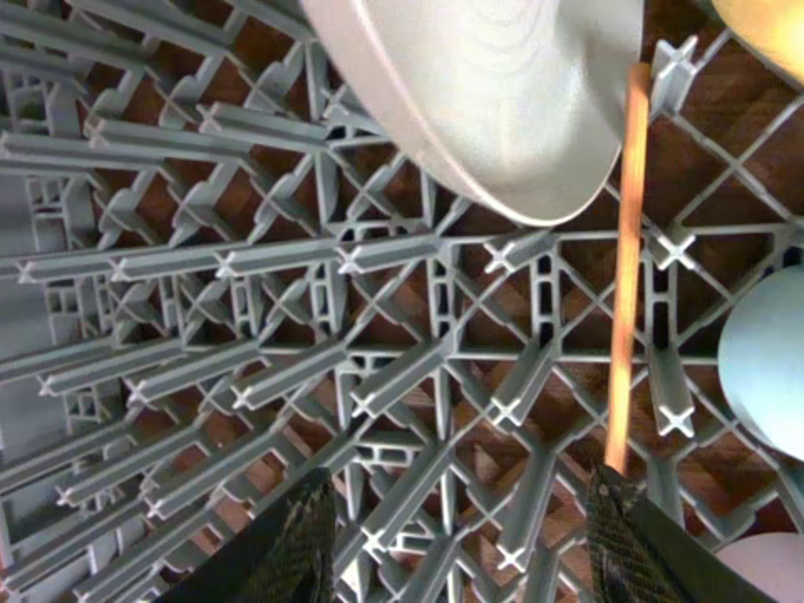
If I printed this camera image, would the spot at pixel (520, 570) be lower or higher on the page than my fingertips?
lower
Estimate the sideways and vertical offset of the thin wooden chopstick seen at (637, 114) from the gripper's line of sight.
right 61 mm / up 48 mm
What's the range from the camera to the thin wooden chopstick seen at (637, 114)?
190 mm
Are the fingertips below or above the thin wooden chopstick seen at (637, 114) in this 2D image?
below
